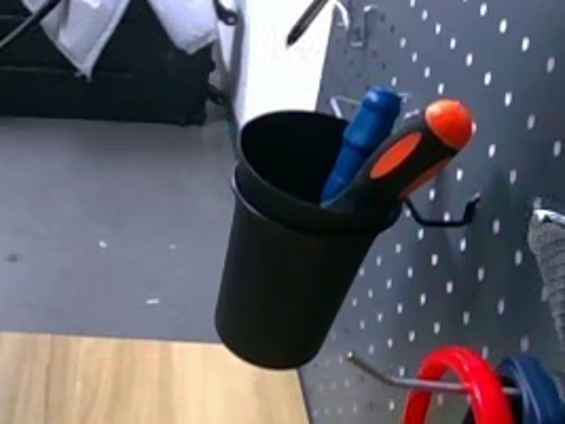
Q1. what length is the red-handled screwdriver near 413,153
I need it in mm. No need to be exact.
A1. Approximately 64 millimetres

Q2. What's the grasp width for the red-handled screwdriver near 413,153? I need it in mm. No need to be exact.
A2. Approximately 23 millimetres

